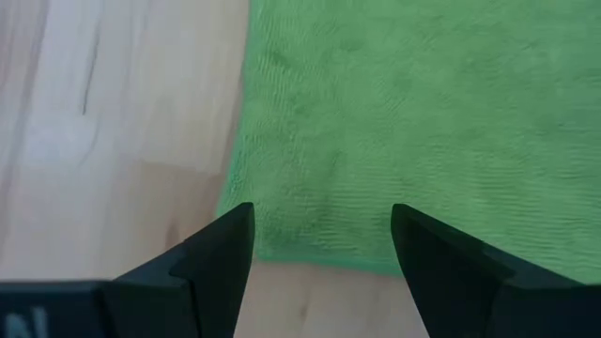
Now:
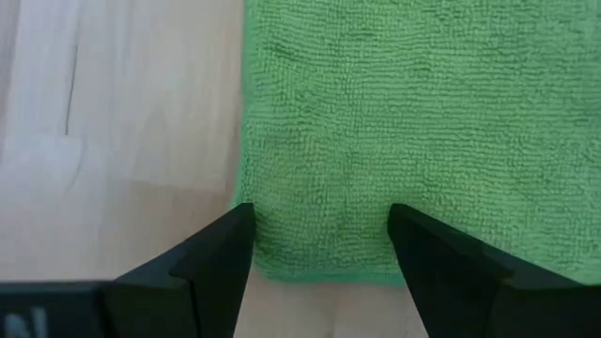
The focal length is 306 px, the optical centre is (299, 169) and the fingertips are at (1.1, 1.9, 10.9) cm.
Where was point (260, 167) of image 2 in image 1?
[251, 160]
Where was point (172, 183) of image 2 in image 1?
[174, 163]
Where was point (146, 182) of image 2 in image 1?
[151, 161]
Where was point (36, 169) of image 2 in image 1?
[54, 144]
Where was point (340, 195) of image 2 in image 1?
[323, 189]
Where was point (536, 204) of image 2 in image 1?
[499, 207]
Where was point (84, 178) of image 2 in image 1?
[96, 154]
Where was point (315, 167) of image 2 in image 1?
[301, 163]
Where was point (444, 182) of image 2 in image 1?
[419, 183]
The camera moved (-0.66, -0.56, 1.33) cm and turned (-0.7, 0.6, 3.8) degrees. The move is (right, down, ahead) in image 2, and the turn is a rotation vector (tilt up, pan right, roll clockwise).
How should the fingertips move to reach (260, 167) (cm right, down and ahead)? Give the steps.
In image 1: (251, 160)
Lens distortion: small
Corrected for the turn = (251, 160) rotated by (0.7, -0.6, -3.8) degrees = (247, 160)
Shift in x = 247 - 260 = -13 px
Pixels from centre = 247 - 299 = -52 px
Depth = (focal length * move right - pixels from centre * move ahead) / shift = (306 * (-0.66) - (-52) * 1.33) / (-13) = (-201.96 - (-69.16)) / (-13) = -132.8 / (-13) = 10.2 cm
Right of the camera = (x - centre x) * depth / focal length = (260 - 299) * 10.2 / 306 = -1.3 cm
Down from the camera = (y - centre y) * depth / focal length = (167 - 169) * 10.2 / 306 = -0.1 cm
Offset = (right, down, depth) - fingertips = (-1.3, -0.1, 10.2) - (1.1, 1.9, 10.9) = (-2.4, -2.0, -0.7) cm
Between the fingers? no
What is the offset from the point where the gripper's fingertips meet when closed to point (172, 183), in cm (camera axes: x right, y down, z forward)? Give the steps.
In image 1: (174, 163)
Lens distortion: small
Corrected for the turn = (174, 163) rotated by (0.7, -0.6, -3.8) degrees = (170, 168)
Shift in y = 168 - 183 = -15 px
Pixels from centre = 168 - 169 = -1 px
Depth = (focal length * move down - pixels from centre * move ahead) / shift = (306 * (-0.56) - (-1) * 1.33) / (-15) = (-171.36 - (-1.33)) / (-15) = -170.03 / (-15) = 11.3 cm
Right of the camera = (x - centre x) * depth / focal length = (172 - 299) * 11.3 / 306 = -4.7 cm
Down from the camera = (y - centre y) * depth / focal length = (183 - 169) * 11.3 / 306 = 0.5 cm
Offset = (right, down, depth) - fingertips = (-4.7, 0.5, 11.3) - (1.1, 1.9, 10.9) = (-5.8, -1.4, 0.4) cm
Between the fingers? no
